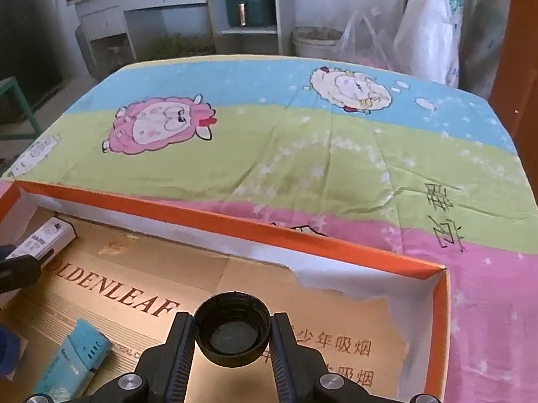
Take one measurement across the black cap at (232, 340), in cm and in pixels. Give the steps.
Physical size ≈ 3.1 cm
Endpoints: (230, 292), (234, 367)
Size in the image = √((234 − 230)² + (367 − 292)²) = 75 px
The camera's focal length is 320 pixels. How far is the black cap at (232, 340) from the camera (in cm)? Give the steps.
Depth = focal length × physical size ÷ size in the image = 320 × 3.1 ÷ 75 = 13.2 cm
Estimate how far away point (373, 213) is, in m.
0.188
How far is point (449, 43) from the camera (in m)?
0.751
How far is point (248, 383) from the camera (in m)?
0.132
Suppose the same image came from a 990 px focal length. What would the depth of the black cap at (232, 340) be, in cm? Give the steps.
Depth = focal length × physical size ÷ size in the image = 990 × 3.1 ÷ 75 = 40.9 cm
